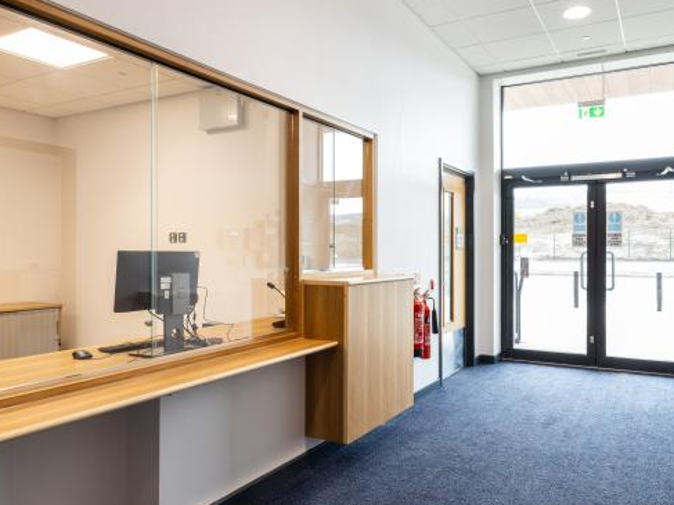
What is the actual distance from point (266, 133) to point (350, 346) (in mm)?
1311

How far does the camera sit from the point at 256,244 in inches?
130

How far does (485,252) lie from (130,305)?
452 centimetres

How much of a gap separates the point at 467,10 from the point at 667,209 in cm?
297

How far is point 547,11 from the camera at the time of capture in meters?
4.79

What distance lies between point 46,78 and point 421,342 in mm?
3261

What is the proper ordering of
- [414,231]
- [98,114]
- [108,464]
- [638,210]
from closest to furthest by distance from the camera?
[108,464], [98,114], [414,231], [638,210]

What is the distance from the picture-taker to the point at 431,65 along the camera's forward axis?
5.17 meters

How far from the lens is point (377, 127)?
4.19 metres

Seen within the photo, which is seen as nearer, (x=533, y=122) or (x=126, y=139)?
(x=126, y=139)

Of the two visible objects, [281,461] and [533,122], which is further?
[533,122]

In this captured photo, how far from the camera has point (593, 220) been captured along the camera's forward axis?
6.17 meters

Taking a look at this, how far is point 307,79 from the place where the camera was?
11.0 ft

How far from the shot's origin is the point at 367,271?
4038 mm

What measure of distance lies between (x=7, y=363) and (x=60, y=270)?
0.51 metres

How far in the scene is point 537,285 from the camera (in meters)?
6.49

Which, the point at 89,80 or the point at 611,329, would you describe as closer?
the point at 89,80

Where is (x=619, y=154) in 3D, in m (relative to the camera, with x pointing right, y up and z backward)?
(2.94, 1.02, -6.07)

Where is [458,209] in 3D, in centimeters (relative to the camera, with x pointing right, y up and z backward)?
(130, 46, -619)

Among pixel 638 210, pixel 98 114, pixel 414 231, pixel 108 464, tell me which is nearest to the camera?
pixel 108 464

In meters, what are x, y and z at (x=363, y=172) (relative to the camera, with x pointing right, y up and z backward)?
(0.19, 0.58, -4.14)

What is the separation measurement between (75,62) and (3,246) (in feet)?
2.80

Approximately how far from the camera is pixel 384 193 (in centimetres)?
426
